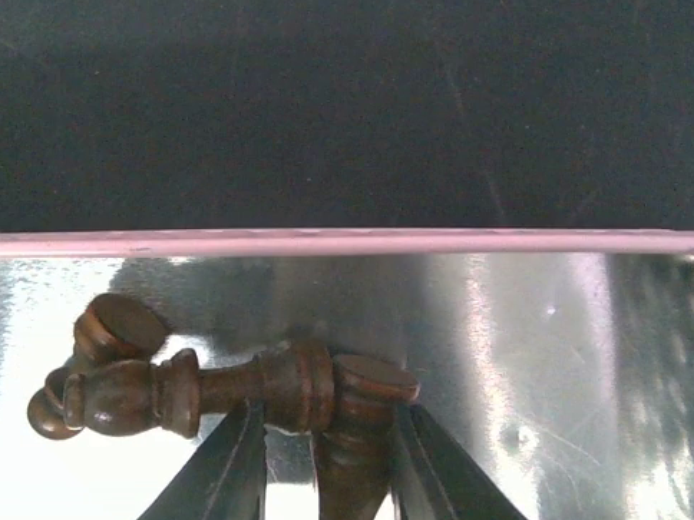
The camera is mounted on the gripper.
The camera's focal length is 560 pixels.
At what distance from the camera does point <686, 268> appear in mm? 112
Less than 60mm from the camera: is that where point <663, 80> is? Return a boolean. false
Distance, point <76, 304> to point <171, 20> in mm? 59
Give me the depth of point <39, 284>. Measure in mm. 106
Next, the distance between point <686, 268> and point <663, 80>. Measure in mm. 38
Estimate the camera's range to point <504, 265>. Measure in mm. 112
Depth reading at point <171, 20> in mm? 108
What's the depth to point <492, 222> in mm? 113
